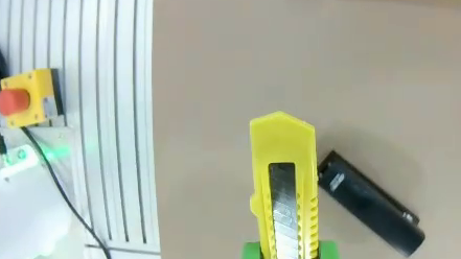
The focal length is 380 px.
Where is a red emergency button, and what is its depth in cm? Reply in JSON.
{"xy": [16, 99], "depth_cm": 40.5}
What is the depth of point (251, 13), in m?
0.336
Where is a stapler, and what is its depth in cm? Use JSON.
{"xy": [369, 205], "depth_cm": 33.3}
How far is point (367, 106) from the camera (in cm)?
35.3
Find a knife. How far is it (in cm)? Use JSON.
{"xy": [283, 213], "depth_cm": 12.7}
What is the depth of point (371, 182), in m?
0.356
